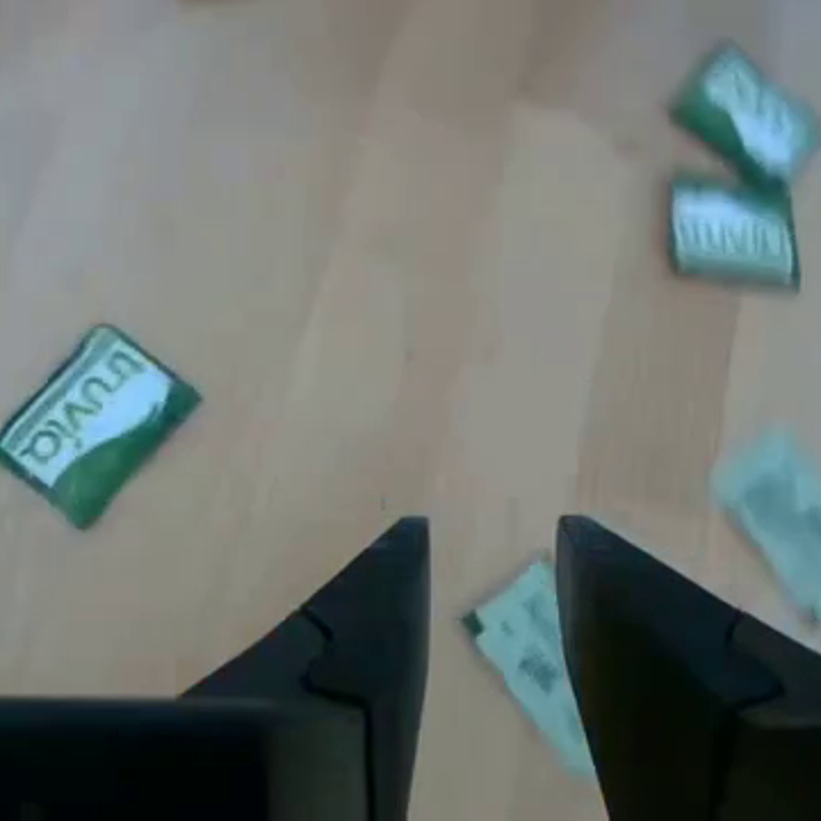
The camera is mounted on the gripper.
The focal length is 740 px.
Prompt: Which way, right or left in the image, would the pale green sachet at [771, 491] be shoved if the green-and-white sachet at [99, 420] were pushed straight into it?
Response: Right

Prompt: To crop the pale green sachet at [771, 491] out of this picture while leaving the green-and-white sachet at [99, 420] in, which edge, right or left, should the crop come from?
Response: Right

